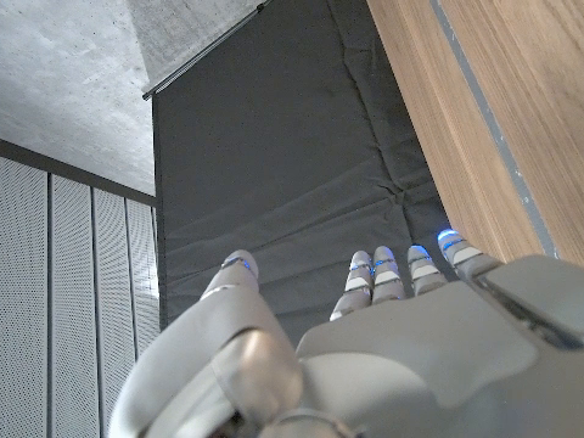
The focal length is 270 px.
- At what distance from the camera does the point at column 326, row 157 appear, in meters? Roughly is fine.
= 0.73
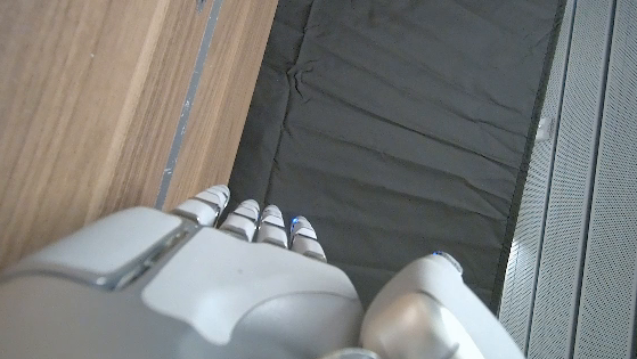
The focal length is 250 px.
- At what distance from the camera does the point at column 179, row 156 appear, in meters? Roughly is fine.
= 0.26
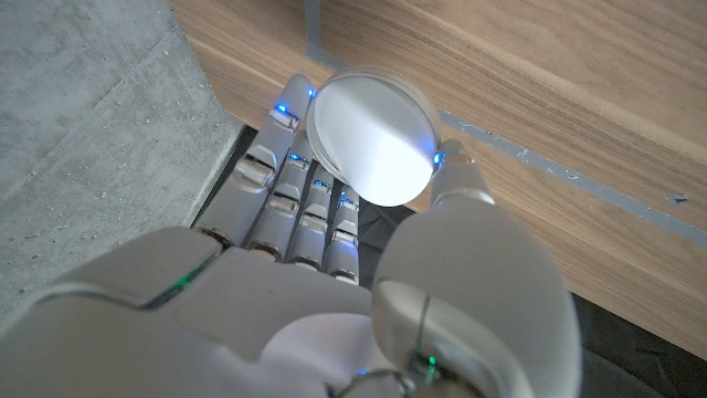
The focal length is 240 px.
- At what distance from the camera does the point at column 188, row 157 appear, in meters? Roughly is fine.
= 0.49
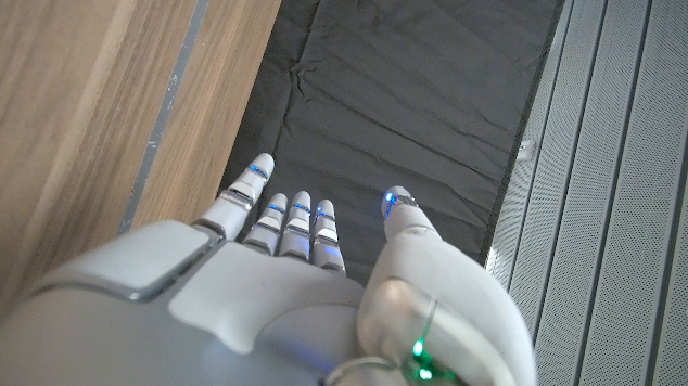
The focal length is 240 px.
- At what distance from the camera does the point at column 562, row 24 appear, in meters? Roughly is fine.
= 1.63
